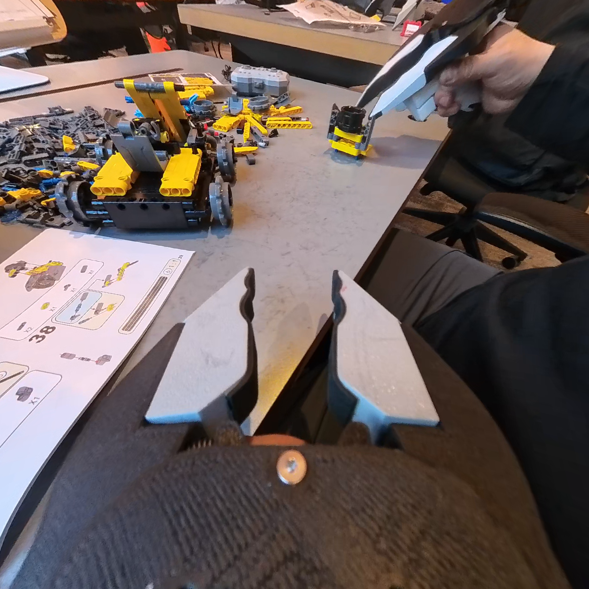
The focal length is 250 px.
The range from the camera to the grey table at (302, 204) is 25.9 centimetres.
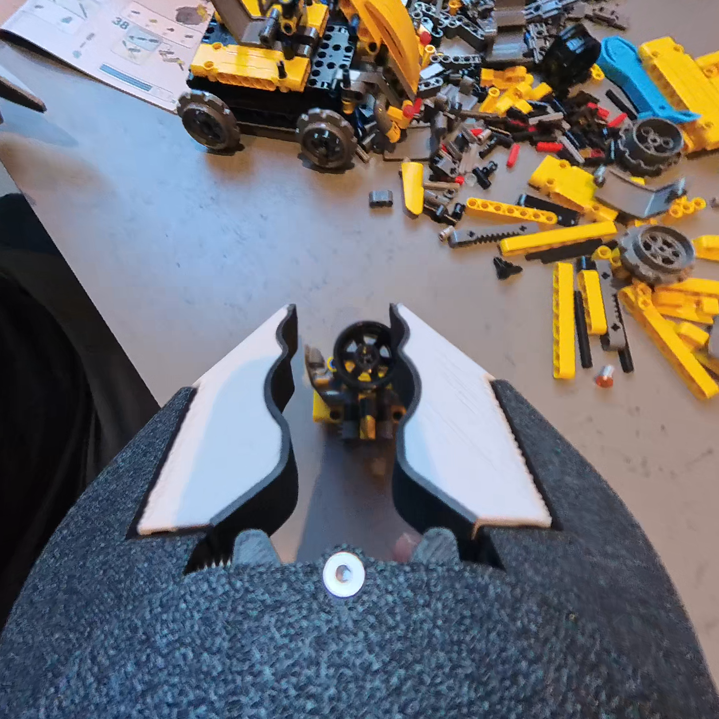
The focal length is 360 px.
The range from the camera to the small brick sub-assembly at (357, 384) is 15.4 centimetres.
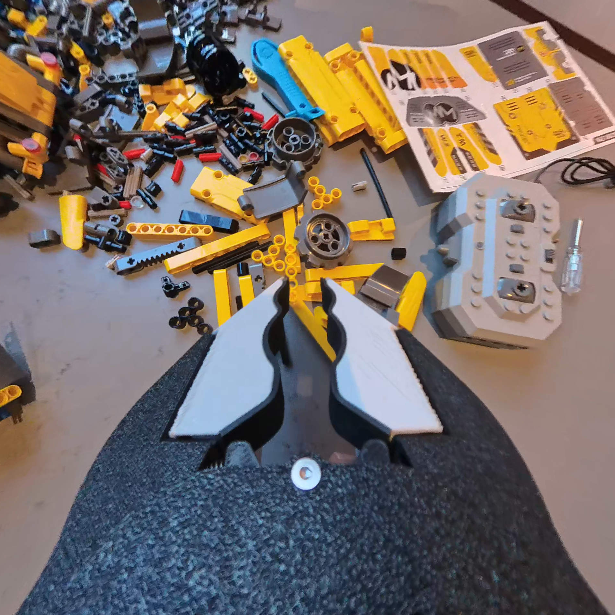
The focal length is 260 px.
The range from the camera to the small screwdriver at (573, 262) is 17.8 centimetres.
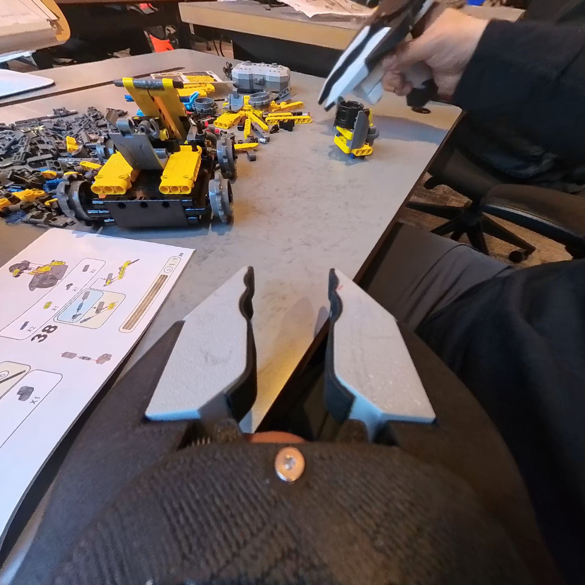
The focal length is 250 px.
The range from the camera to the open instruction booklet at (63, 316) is 15.5 centimetres.
